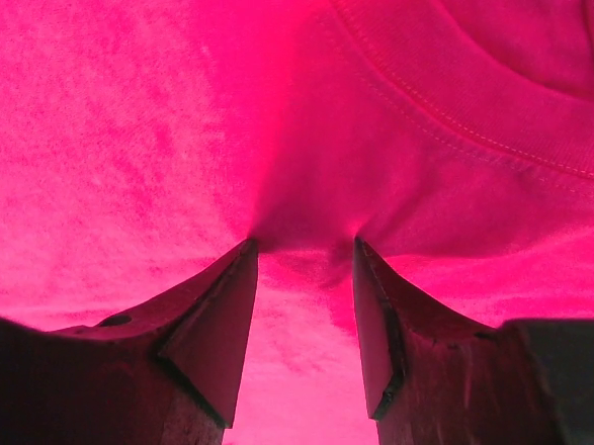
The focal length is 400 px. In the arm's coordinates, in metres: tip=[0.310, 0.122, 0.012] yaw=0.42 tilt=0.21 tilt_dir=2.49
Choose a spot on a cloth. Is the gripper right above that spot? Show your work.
Cloth: pixel (429, 108)
Spot straight below the gripper: (303, 249)
Gap right in the image ≈ 0.037 m
Gap up in the image ≈ 0.057 m
Image right, in the arm's axes = (cos(yaw), sin(yaw)) = (cos(0.42), sin(0.42)) = (0.913, 0.408)
Image up, in the arm's axes = (-sin(yaw), cos(yaw)) = (-0.408, 0.913)
Move = gap right × image right + gap up × image up = 0.037 × (0.913, 0.408) + 0.057 × (-0.408, 0.913) = (0.011, 0.067) m
Goal = tip + move = (0.310, 0.122) + (0.011, 0.067) = (0.321, 0.189) m
Length of the move = √(0.011² + 0.067²) = 0.068 m
Lined up (within 0.02 m)? 0.068 ≥ 0.02, so no
